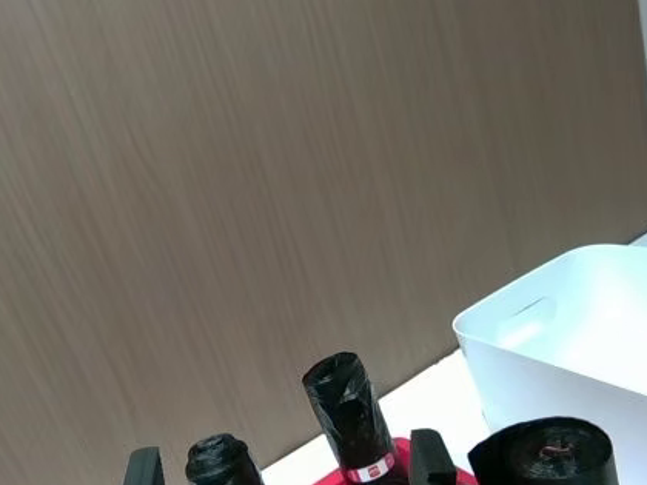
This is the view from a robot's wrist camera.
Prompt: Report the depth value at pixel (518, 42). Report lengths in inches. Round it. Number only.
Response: 29

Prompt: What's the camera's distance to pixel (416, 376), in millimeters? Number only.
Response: 697

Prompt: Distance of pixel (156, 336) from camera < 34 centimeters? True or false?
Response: False.

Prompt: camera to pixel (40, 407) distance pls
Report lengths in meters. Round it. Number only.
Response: 0.49

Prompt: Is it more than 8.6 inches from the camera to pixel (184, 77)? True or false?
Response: True.

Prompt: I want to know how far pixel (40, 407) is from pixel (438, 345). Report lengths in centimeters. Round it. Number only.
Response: 43

